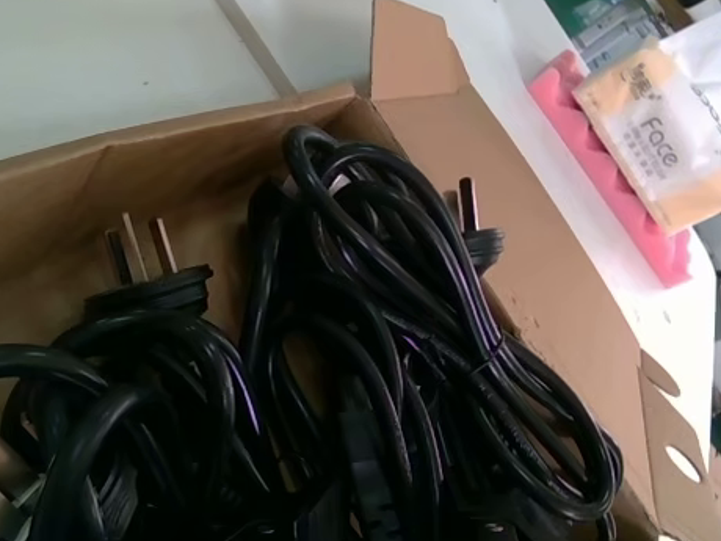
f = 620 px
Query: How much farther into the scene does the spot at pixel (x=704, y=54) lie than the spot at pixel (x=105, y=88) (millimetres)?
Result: 289 mm
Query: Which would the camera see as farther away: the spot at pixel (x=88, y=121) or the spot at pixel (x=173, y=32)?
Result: The spot at pixel (x=173, y=32)
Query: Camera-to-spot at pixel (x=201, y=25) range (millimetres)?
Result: 251 mm
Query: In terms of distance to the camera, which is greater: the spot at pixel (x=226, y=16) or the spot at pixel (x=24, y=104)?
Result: The spot at pixel (x=226, y=16)
